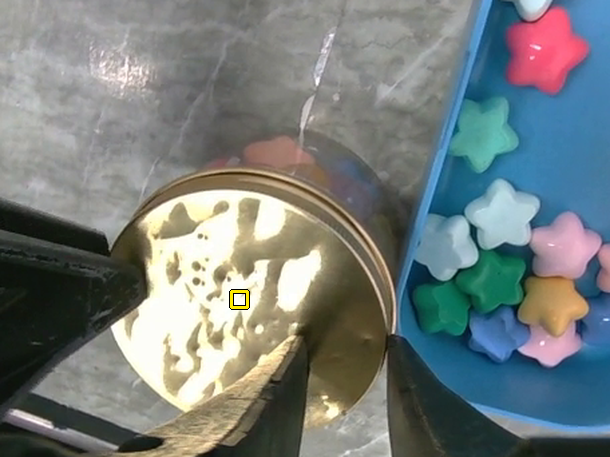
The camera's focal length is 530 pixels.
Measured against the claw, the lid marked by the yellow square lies left.
